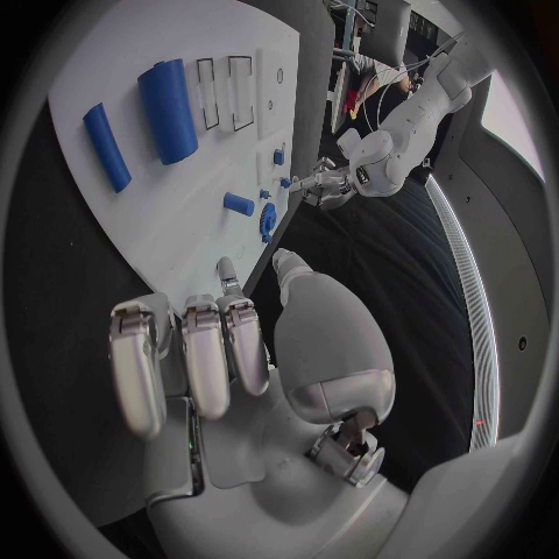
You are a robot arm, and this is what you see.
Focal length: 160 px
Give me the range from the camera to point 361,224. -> around 39.6 inches
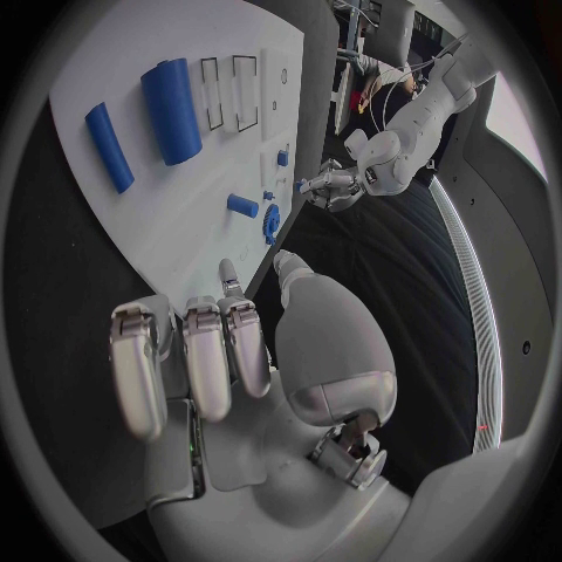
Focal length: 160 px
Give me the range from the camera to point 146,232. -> around 4.0 inches
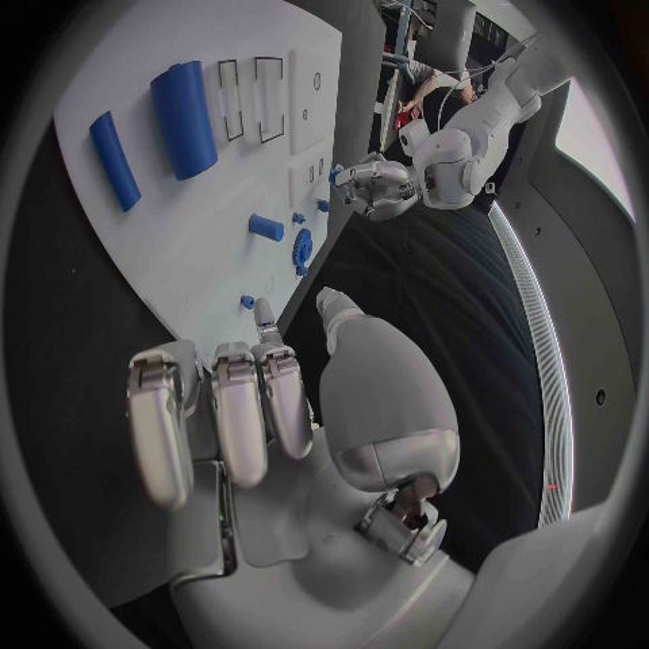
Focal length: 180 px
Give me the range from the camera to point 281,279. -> around 12.4 inches
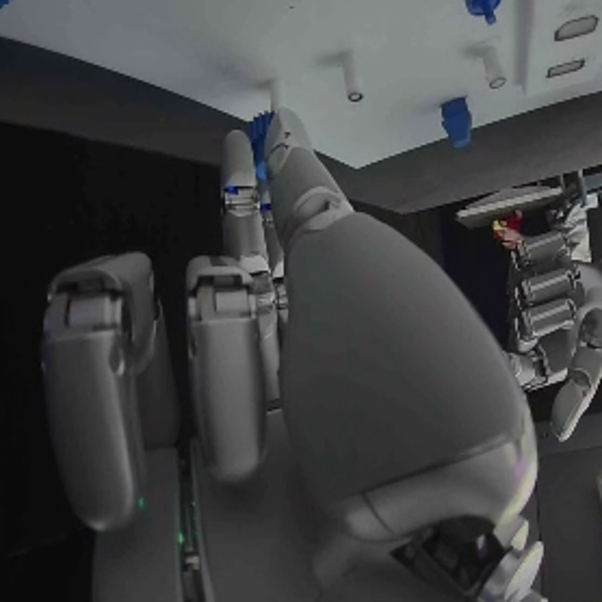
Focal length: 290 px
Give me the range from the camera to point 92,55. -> around 3.5 inches
